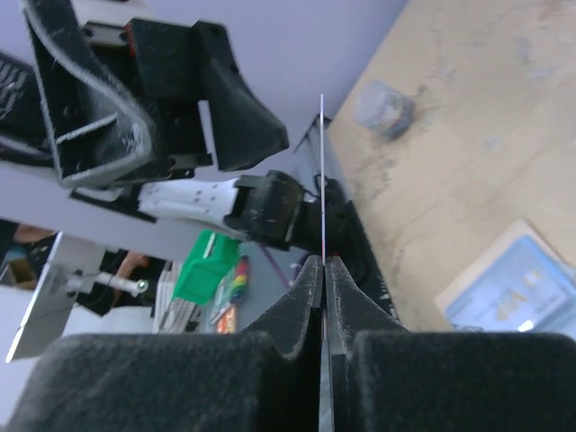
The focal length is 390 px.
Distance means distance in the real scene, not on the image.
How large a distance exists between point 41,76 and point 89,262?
1139 millimetres

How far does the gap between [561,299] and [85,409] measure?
286 mm

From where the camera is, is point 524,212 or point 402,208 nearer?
point 524,212

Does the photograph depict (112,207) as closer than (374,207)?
No

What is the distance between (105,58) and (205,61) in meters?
0.06

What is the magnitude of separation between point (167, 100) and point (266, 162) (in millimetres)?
549

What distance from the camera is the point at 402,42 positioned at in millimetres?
552

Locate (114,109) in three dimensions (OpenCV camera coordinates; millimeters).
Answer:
(-79, -49, 189)

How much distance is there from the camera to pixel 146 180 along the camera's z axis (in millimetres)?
244

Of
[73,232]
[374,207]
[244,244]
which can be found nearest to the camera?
[374,207]

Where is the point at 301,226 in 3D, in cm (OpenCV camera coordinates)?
(1.9, 1.3, 48.4)

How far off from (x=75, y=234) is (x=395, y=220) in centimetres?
88.4

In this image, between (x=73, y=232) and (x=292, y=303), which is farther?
(x=73, y=232)

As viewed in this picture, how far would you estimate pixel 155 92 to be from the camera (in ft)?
0.82

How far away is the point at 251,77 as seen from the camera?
0.68 meters

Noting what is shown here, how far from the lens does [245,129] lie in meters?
0.23

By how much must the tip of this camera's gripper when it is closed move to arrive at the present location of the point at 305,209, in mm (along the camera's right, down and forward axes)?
(9, -26, 341)

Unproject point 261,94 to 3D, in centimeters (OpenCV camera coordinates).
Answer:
(-4.5, -21.7, 70.6)

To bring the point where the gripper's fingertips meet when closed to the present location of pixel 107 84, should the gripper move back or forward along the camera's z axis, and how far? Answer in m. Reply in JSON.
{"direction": "forward", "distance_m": 0.041}

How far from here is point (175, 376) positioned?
3.3 cm

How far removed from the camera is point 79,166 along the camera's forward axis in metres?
0.22

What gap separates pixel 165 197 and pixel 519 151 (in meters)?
0.43

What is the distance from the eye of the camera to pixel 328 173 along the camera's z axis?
0.64 meters

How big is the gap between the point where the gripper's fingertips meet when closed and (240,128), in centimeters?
11.8

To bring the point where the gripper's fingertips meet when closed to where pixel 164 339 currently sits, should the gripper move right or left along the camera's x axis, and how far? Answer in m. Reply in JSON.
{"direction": "left", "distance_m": 0.025}

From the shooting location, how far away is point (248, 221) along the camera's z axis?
45.7cm

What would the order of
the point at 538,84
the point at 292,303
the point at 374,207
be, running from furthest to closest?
the point at 374,207
the point at 538,84
the point at 292,303
